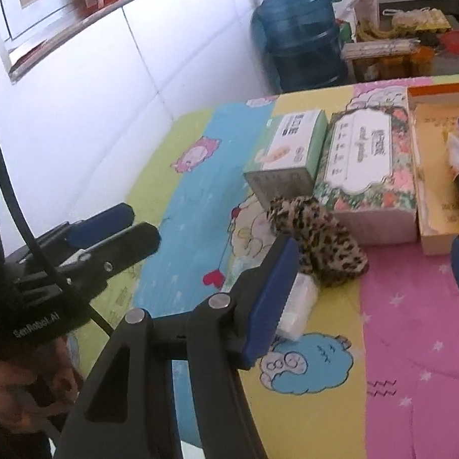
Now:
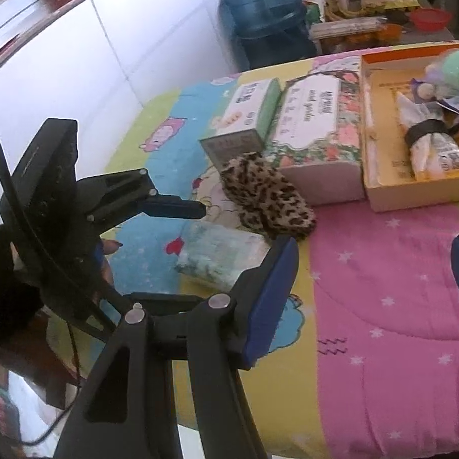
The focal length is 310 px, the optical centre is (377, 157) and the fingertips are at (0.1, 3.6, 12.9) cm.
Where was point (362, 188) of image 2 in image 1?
[416, 234]
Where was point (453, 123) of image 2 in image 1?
out of view
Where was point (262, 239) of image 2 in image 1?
[311, 280]
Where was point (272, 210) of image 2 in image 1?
[325, 253]
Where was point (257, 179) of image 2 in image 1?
[313, 224]
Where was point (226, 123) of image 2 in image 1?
[273, 157]
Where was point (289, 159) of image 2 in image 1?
[344, 202]
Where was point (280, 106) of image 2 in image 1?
[329, 142]
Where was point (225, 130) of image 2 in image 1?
[272, 164]
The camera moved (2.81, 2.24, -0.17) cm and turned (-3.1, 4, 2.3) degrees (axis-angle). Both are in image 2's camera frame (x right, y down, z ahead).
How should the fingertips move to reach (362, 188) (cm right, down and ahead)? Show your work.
In image 1: (416, 234)
Lens distortion: small
With the camera's turn undone = (416, 234) rotated by (3.1, -4, -2.3) degrees = (397, 215)
Parallax in x = 397 − 362 = 35 px
Pixels from centre = 397 − 377 = 20 px
Depth = (focal length × move right − pixels from centre × move ahead) ÷ parallax = (310 × 2.81 − 20 × (-0.17)) ÷ 35 = (871.1 − (-3.4)) ÷ 35 = 874.5 ÷ 35 = 25.0 cm
Right of the camera = (x − centre x) × depth ÷ focal length = (362 − 377) × 25.0 ÷ 310 = -1.2 cm
Down from the camera = (y − centre y) × depth ÷ focal length = (188 − 157) × 25.0 ÷ 310 = 2.5 cm
From the fingertips = (right, down, depth) − fingertips = (-1.2, 2.5, 25.0) − (0.1, 3.6, 12.9) = (-1.3, -1.1, 12.1) cm
Would the fingertips close on that exact spot? no
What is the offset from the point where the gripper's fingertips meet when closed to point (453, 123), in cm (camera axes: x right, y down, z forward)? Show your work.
In image 1: out of view, so can't triangulate
Depth by eye ≈ 28.5 cm
Right of the camera ≈ 7.2 cm
Down from the camera ≈ -3.2 cm
From the fingertips = (right, down, depth) − fingertips = (7.2, -3.2, 28.5) − (0.1, 3.6, 12.9) = (7.1, -6.8, 15.6) cm
Would the fingertips close on that exact spot? no
